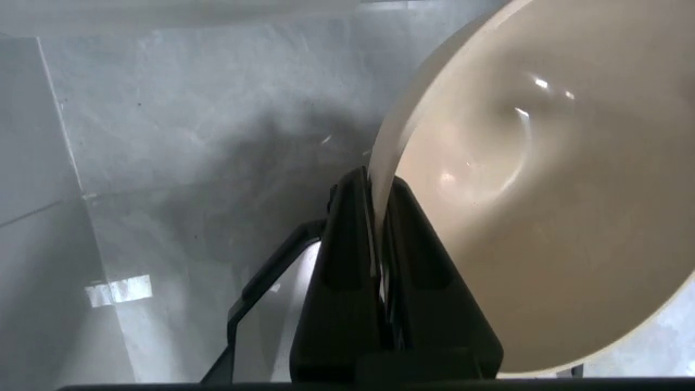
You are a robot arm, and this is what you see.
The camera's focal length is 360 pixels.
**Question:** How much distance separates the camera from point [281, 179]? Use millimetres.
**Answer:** Approximately 617 millimetres

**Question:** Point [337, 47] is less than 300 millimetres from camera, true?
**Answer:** No

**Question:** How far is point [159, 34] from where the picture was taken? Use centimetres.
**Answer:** Approximately 52.1 centimetres

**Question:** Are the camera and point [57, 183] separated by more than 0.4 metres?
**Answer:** Yes

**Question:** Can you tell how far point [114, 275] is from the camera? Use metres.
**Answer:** Approximately 0.613 metres

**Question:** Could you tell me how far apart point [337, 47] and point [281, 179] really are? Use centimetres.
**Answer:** Approximately 23.7 centimetres

